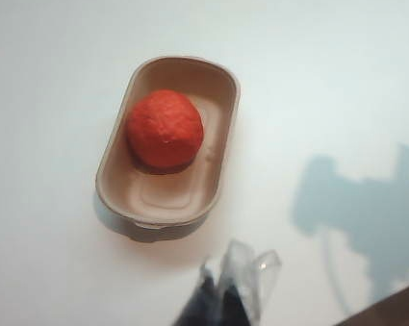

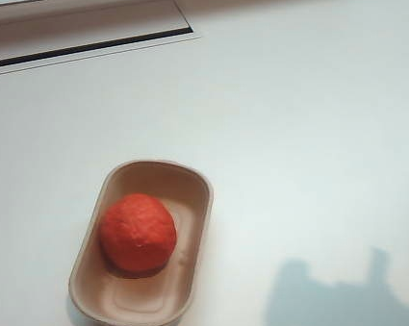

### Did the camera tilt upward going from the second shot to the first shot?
No

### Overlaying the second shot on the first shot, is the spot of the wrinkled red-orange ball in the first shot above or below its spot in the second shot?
Above

